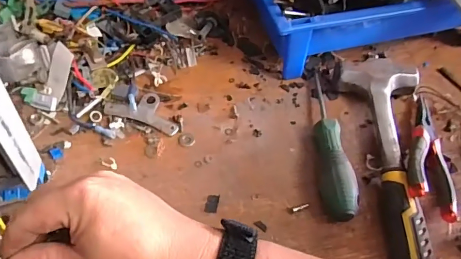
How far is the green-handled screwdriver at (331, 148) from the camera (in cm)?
43.3
